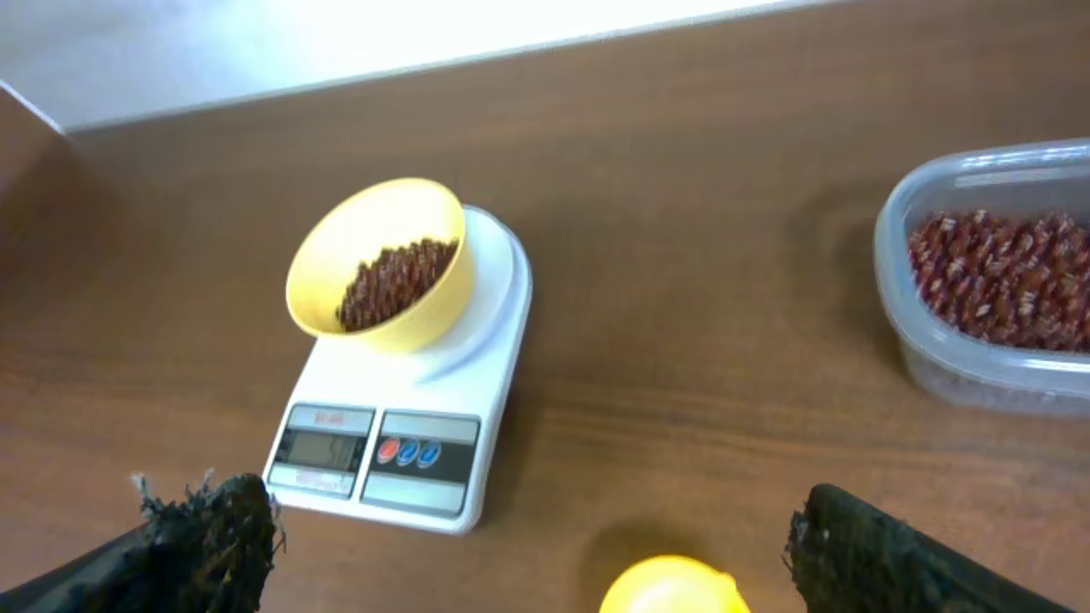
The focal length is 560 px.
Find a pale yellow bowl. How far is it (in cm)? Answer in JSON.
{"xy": [402, 211], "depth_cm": 37.6}
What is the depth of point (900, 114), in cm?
38.5
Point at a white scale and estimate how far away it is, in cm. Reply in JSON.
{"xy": [384, 443], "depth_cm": 33.2}
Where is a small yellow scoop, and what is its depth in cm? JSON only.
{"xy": [671, 584], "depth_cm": 23.4}
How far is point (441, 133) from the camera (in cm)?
54.4
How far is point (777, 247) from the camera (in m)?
0.353
